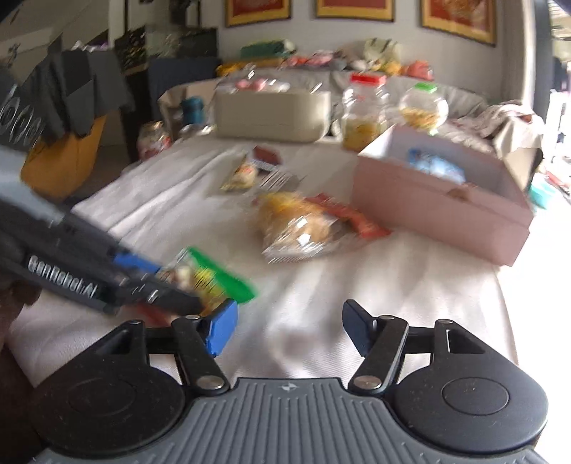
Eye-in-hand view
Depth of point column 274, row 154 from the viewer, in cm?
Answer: It's roughly 40.2 centimetres from the lens.
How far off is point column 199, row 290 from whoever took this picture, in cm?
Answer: I'd estimate 17.5 centimetres.
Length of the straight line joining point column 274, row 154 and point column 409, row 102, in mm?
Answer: Around 257 millimetres, point to point.
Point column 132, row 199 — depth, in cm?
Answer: 33.0 centimetres or so.
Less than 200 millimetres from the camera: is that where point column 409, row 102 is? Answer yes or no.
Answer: no
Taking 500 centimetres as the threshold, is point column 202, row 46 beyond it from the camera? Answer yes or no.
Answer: no
